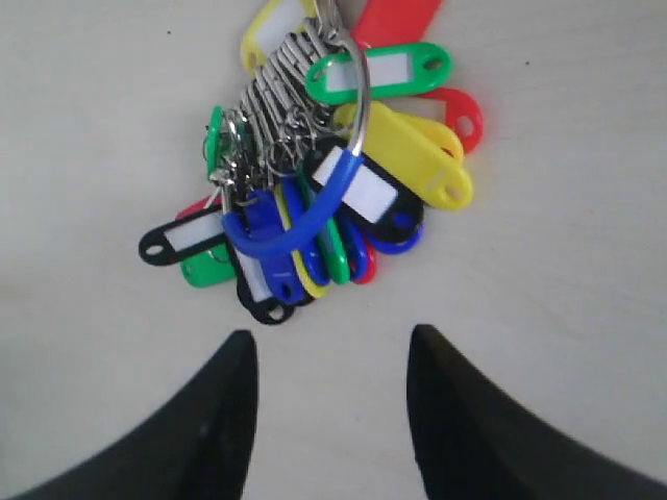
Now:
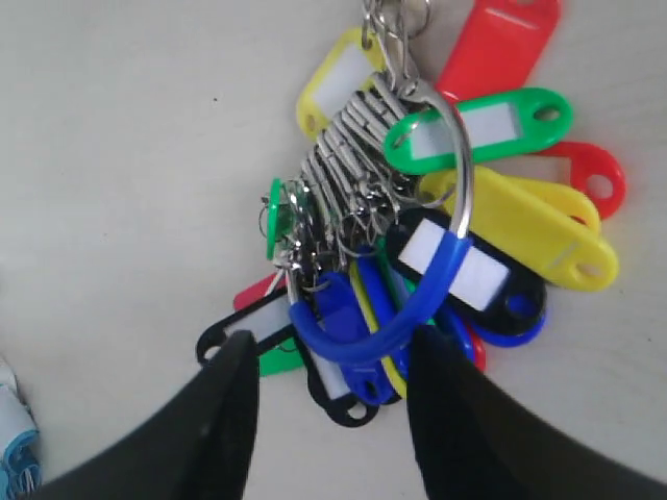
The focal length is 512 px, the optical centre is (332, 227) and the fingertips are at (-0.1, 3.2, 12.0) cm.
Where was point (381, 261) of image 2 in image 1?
[302, 184]
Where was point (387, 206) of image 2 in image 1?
[308, 135]
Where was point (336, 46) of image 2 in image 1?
out of view
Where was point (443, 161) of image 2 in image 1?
[350, 95]
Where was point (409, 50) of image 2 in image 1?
[335, 1]
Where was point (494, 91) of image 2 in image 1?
[398, 42]
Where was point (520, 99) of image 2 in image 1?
[415, 50]
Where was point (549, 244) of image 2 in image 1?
[425, 170]
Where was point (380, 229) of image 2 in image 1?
[302, 155]
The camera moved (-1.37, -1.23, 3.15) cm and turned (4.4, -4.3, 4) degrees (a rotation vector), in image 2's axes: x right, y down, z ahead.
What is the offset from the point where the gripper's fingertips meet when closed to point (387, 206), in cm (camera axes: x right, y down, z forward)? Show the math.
Same point in image 1: (308, 135)
Lens distortion: small
Without the rotation = (308, 135) rotated by (-4.4, 4.3, -4) degrees = (342, 176)
Disparity in x = 342 - 387 = -45 px
Pixels from centre = 342 - 332 = 10 px
Depth = (focal length * move right - pixels from centre * move ahead) / disparity = (512 * (-1.37) - 10 * 3.15) / (-45) = (-701.44 - 31.5) / (-45) = -732.94 / (-45) = 16.3 cm
Right of the camera = (x - centre x) * depth / focal length = (387 - 332) * 16.3 / 512 = 1.8 cm
Down from the camera = (y - centre y) * depth / focal length = (206 - 227) * 16.3 / 512 = -0.7 cm
From the fingertips = (right, down, depth) - fingertips = (1.8, -0.7, 16.3) - (-0.1, 3.2, 12.0) = (1.9, -3.9, 4.3) cm
If I closed now, would that point be between the fingertips? no
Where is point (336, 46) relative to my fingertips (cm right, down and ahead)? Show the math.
Same point in image 1: out of view, so can't triangulate
Depth by eye ~ 18.5 cm
Right of the camera = (x - centre x) * depth / focal length = (336 - 332) * 18.5 / 512 = 0.1 cm
Down from the camera = (y - centre y) * depth / focal length = (46 - 227) * 18.5 / 512 = -6.5 cm
From the fingertips = (right, down, depth) - fingertips = (0.1, -6.5, 18.5) - (-0.1, 3.2, 12.0) = (0.2, -9.7, 6.5) cm
If I closed now, would that point be between the fingertips? no
